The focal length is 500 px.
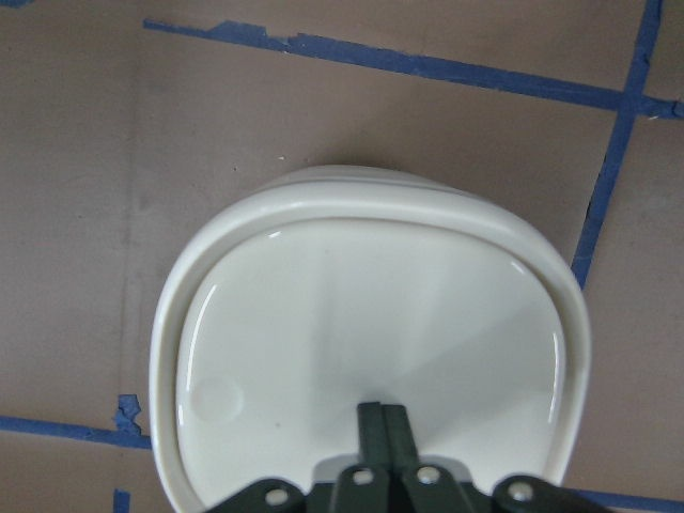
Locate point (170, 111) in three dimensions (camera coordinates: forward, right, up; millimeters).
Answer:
(255, -89, 74)

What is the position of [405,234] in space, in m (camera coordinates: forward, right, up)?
(0.137, 0.017, 0.006)

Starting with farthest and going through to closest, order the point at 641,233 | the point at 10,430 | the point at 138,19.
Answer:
the point at 10,430 > the point at 641,233 > the point at 138,19

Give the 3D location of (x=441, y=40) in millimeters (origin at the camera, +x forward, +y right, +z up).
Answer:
(248, 49, 108)

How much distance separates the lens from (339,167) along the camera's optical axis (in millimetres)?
252

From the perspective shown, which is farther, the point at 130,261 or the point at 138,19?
the point at 130,261

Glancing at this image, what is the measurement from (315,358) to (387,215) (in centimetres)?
4.8

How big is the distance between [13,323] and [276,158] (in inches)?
7.06

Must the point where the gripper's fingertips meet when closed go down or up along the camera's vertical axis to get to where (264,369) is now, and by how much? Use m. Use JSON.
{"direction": "up", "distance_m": 0.024}

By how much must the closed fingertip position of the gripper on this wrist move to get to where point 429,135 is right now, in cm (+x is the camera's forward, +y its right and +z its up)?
(9.9, 3.3, 12.1)

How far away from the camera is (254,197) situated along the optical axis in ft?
0.46

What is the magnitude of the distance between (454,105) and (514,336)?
0.494ft

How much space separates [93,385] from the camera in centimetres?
29.4

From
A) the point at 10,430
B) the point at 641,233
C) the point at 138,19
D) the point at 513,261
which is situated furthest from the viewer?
the point at 10,430

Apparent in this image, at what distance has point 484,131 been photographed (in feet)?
0.85

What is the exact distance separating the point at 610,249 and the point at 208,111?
0.755 ft

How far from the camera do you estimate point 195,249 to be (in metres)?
0.14

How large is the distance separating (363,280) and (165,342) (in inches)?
2.39

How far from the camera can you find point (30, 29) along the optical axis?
0.24 metres

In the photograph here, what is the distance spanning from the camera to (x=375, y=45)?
0.25 m

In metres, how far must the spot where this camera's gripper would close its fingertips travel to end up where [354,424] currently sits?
0.01

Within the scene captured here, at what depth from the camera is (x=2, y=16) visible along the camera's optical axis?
24.3 cm

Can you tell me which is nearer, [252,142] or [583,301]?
[583,301]

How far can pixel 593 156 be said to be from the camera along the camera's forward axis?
0.26m

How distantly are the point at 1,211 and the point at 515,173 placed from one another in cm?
27.7

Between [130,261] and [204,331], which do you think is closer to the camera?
[204,331]

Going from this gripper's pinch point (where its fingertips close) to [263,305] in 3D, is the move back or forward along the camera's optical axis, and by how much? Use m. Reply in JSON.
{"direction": "back", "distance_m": 0.018}
